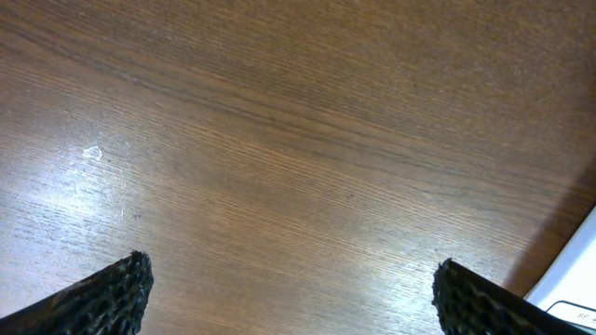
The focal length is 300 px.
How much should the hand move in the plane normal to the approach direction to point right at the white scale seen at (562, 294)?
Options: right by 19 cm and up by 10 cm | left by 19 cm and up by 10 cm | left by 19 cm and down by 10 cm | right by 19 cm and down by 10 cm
right by 19 cm and down by 10 cm
